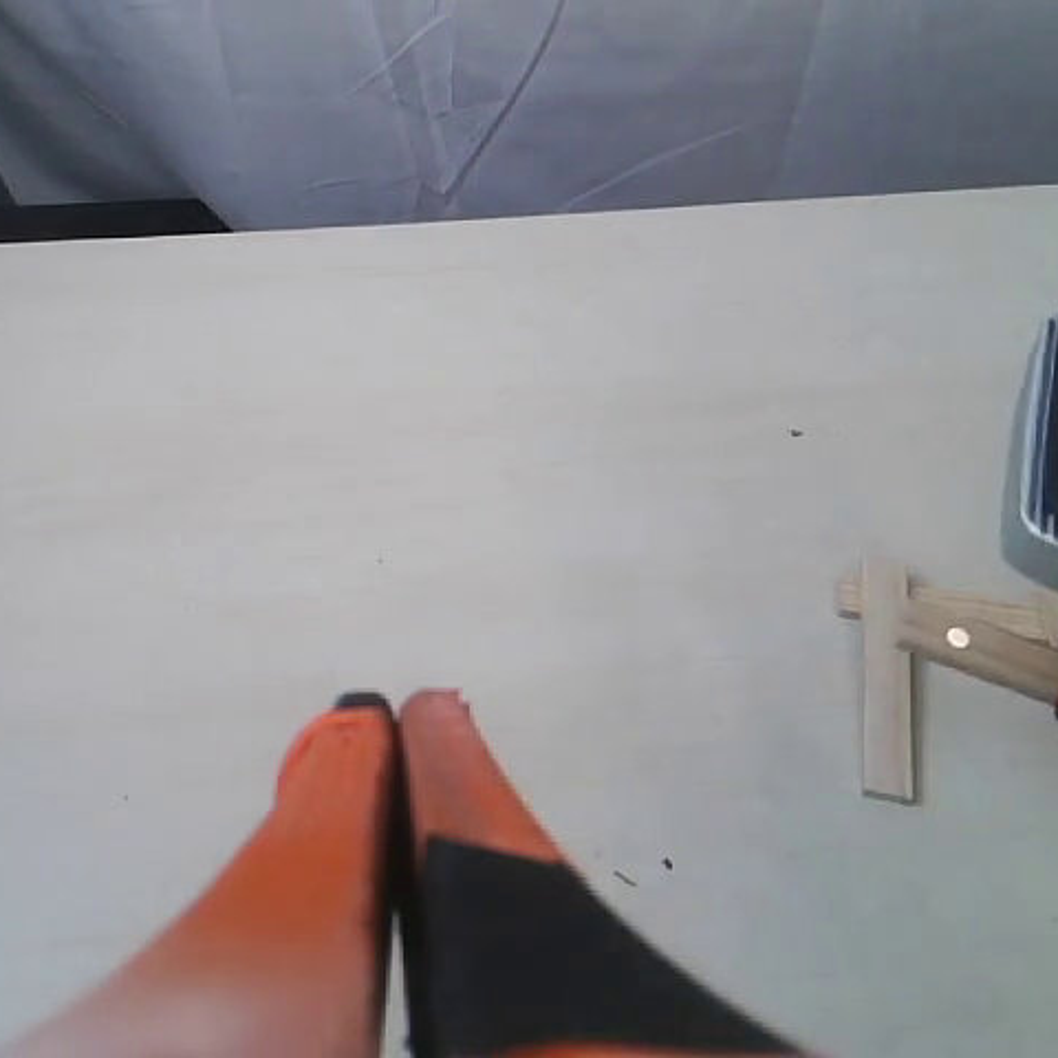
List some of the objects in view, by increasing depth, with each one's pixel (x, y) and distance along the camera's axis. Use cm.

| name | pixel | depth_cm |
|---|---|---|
| wooden stick | [887, 719] | 45.1 |
| wooden stick | [1026, 622] | 47.7 |

